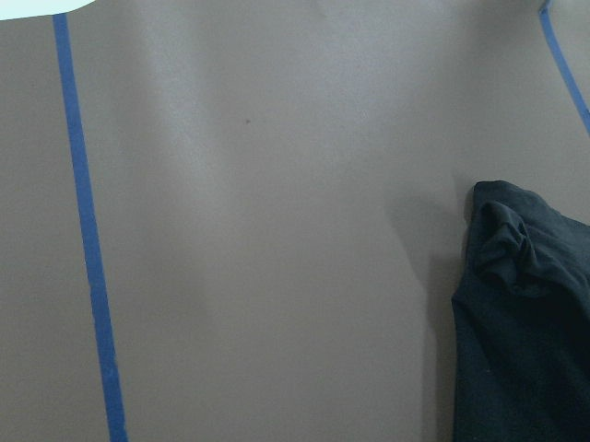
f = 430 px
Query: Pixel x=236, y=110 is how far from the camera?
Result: approximately 324 mm
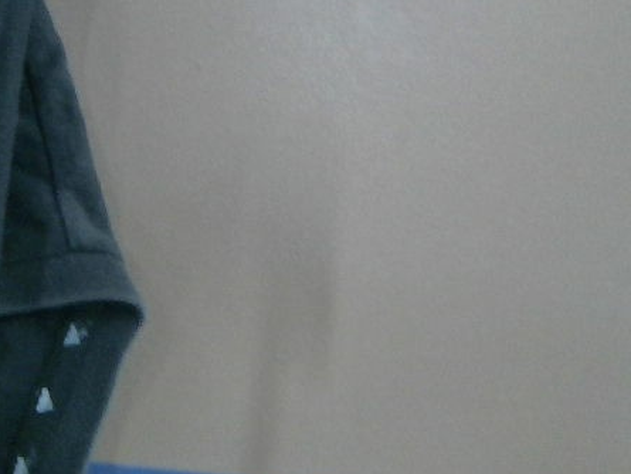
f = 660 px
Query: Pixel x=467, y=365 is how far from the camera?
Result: approximately 242 mm
